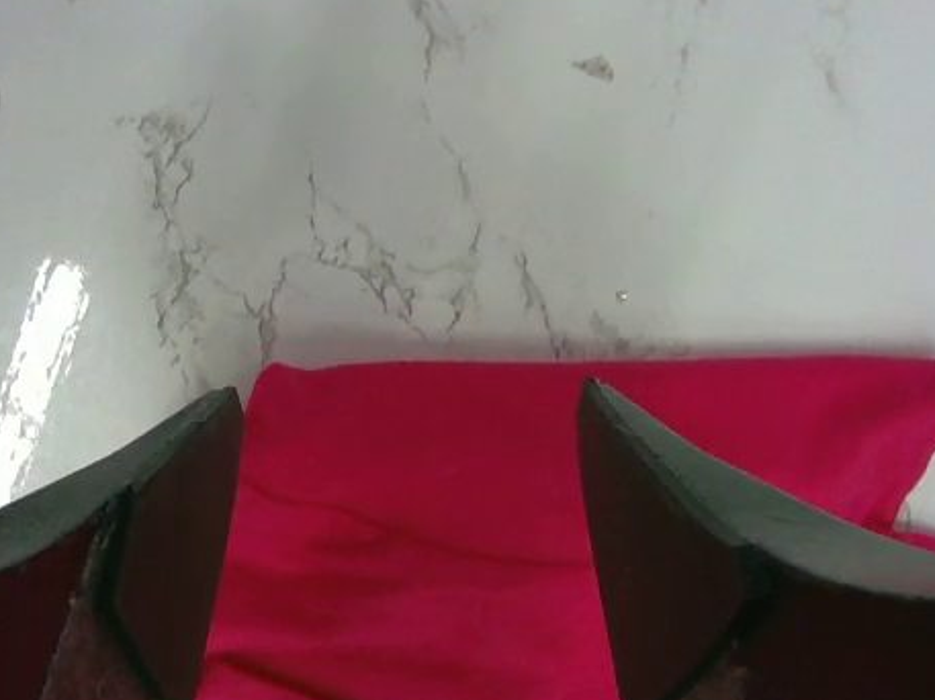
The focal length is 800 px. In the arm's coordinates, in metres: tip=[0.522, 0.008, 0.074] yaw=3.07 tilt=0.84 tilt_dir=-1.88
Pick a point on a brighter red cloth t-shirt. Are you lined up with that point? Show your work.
Brighter red cloth t-shirt: pixel (410, 641)
Going straight down, the gripper lands at: (354, 368)
Gap right in the picture ≈ 0.015 m
Gap up in the picture ≈ -0.075 m
Picture right, in the arm's axes = (cos(yaw), sin(yaw)) = (cos(3.07), sin(3.07)) = (-0.997, 0.072)
Picture up, in the arm's axes = (-sin(yaw), cos(yaw)) = (-0.072, -0.997)
Move = gap right · picture right + gap up · picture up = 0.015 · (-0.997, 0.072) + (-0.075) · (-0.072, -0.997) = (-0.010, 0.076) m
Goal = tip + move = (0.522, 0.008) + (-0.010, 0.076) = (0.512, 0.084) m
Distance to move = √((-0.010)² + 0.076²) = 0.077 m
Lined up (within 0.02 m)? 0.077 ≥ 0.02, so no
